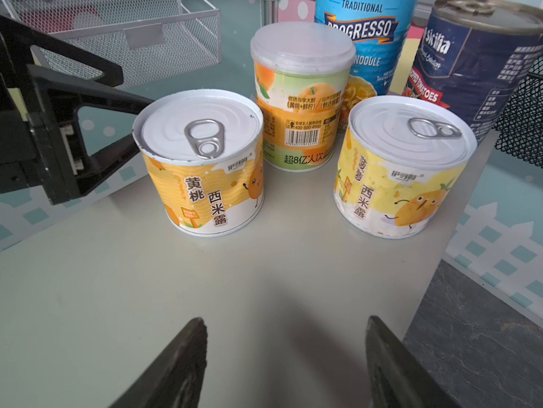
### Out of the spot at (457, 362) and the spot at (247, 240), which is closer in?
the spot at (247, 240)

### Out of the spot at (124, 255) and the spot at (220, 182), which is closer in?
the spot at (220, 182)

### Out of the spot at (295, 331) and the spot at (441, 322), which is closer in?
the spot at (295, 331)

### Estimate how far from the lens the spot at (69, 167) is.
14.4 centimeters

